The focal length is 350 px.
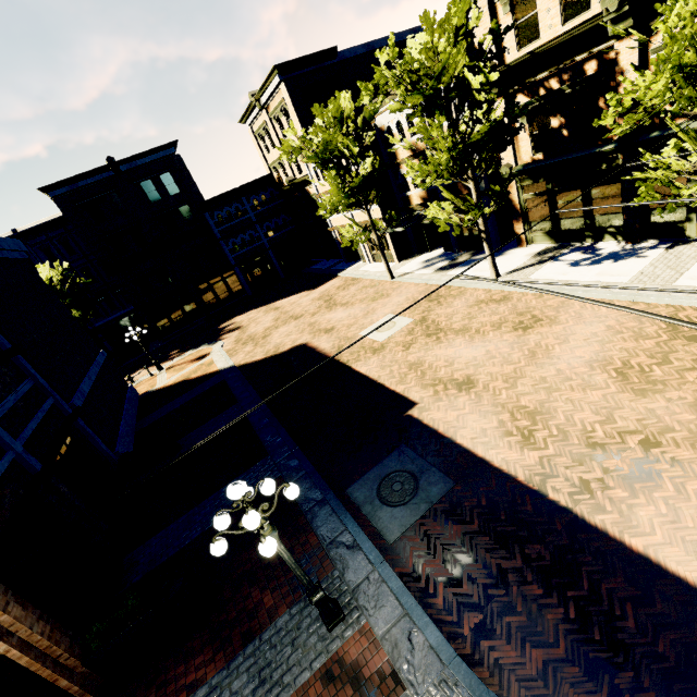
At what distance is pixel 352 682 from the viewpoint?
18.4 feet

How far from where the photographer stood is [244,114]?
1289 inches

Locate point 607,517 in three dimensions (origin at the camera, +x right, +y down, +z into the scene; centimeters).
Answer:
(468, 306, 630)

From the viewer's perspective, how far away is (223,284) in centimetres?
3641

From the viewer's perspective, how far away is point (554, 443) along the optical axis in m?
7.99

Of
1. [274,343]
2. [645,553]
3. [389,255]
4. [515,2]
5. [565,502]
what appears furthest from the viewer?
[389,255]

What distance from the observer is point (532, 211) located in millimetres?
17297

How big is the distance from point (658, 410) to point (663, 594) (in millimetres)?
4048

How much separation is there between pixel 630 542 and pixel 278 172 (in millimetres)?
37976

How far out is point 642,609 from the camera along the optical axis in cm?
512

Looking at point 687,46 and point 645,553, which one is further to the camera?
point 687,46

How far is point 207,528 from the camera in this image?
32.1 ft

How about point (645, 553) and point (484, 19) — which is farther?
point (484, 19)

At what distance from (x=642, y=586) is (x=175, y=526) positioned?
11012 millimetres

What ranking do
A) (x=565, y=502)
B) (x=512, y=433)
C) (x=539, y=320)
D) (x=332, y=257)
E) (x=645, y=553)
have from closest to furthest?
1. (x=645, y=553)
2. (x=565, y=502)
3. (x=512, y=433)
4. (x=539, y=320)
5. (x=332, y=257)

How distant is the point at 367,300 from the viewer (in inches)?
842

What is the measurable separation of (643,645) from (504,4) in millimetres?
19643

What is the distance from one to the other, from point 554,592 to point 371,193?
1925 centimetres

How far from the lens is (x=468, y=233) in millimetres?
20656

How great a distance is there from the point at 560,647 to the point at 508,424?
4691 mm

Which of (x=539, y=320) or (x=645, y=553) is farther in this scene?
(x=539, y=320)

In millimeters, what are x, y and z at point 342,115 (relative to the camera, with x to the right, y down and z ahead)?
(-303, -11780, 17656)

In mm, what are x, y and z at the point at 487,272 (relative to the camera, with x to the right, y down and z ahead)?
(6948, -3787, 17438)
